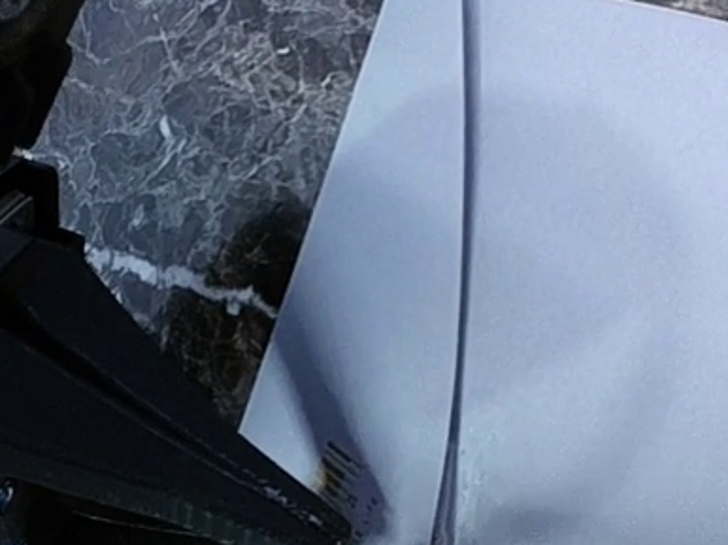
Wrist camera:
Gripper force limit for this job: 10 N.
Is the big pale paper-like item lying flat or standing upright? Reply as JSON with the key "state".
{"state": "lying flat"}
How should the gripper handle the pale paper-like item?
Grip it lightly near an edge so that it doesn't crease or tear.
The printed barcode at (x=347, y=483) or the spot at (x=593, y=453), farther from camera?
the printed barcode at (x=347, y=483)
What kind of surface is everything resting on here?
Dark, marble-patterned surface with pale veins
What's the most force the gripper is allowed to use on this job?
The gripper may use at most 10 N of force.
